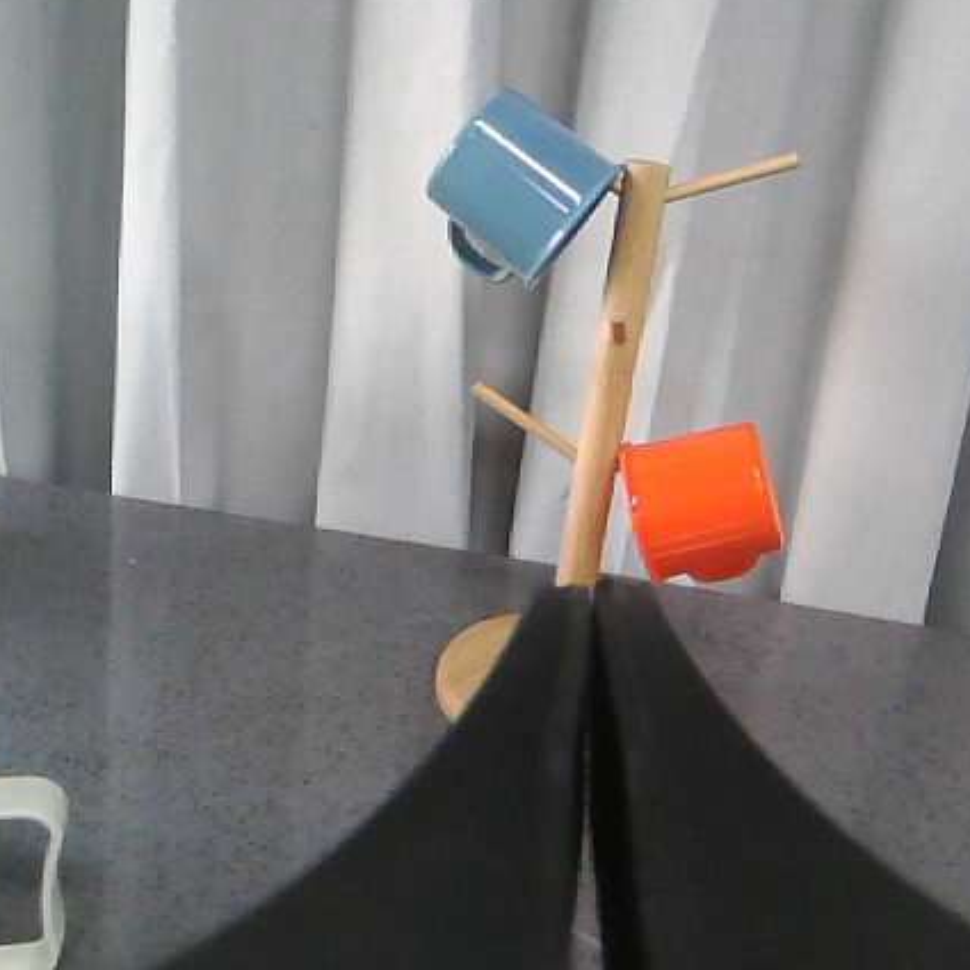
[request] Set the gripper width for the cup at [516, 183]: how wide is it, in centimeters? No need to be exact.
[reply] 7cm
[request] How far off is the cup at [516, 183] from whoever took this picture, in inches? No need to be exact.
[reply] 20in
